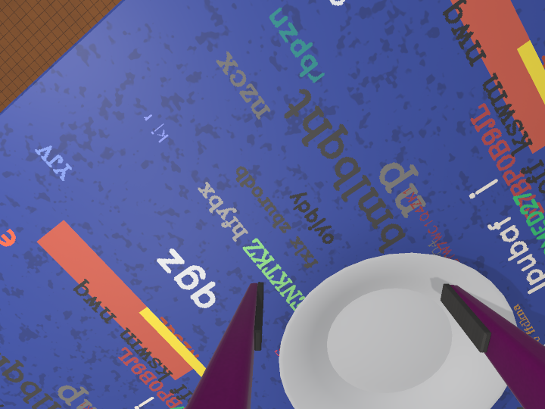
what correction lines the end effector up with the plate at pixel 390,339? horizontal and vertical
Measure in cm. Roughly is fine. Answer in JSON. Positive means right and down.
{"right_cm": 5, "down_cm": 10}
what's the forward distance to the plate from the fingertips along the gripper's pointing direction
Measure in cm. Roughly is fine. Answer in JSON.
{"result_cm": 10}
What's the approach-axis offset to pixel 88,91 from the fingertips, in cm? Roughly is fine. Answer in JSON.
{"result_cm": 11}
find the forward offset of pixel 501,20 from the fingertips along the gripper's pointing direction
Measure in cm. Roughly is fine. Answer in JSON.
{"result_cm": 11}
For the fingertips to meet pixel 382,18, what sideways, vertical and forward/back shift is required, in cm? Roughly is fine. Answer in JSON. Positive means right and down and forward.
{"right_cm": 3, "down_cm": -10, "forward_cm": 11}
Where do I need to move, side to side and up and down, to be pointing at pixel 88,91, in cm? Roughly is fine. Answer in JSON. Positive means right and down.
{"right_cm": -14, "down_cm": -7}
